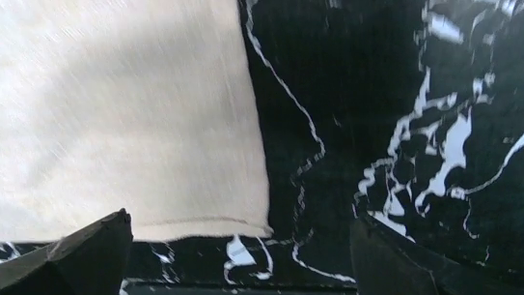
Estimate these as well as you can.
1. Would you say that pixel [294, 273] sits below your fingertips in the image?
yes
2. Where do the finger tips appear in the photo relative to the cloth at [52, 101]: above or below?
below
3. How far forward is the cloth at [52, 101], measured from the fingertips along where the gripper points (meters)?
0.059
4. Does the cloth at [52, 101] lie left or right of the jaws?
left
